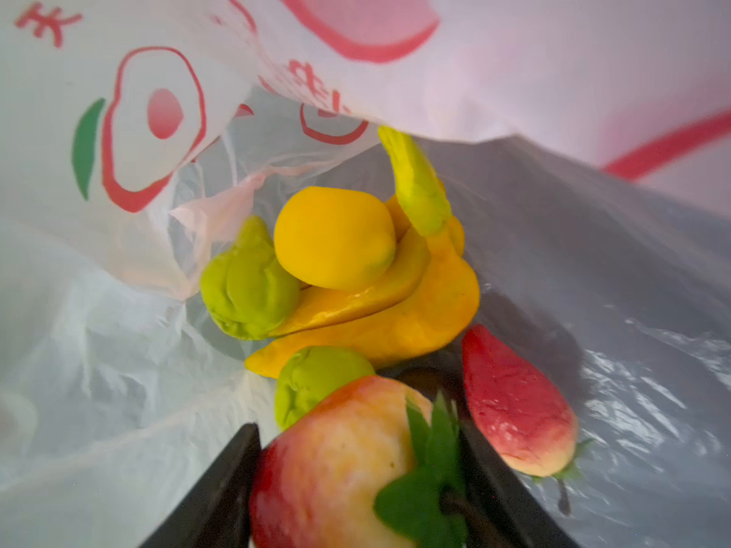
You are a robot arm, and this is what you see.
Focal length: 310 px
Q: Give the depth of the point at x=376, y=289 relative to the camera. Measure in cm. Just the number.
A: 19.5
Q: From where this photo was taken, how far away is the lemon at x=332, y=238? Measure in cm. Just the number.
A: 17.4
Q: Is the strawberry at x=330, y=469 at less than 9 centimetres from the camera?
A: Yes.
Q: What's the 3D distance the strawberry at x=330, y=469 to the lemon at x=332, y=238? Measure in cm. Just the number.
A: 11.9
